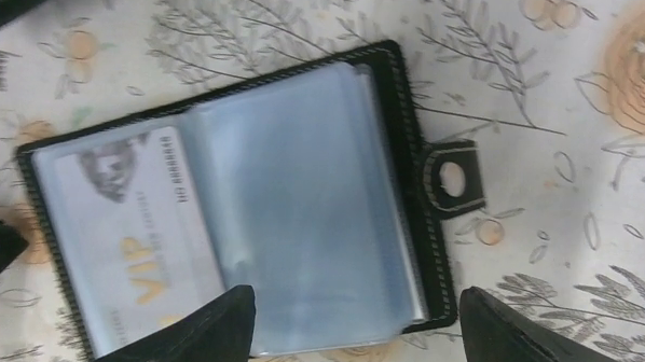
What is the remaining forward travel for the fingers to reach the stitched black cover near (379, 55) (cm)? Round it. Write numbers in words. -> Seven centimetres.
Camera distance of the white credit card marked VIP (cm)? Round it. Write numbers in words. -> Eighteen centimetres.
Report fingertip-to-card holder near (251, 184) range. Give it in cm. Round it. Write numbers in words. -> Six centimetres.
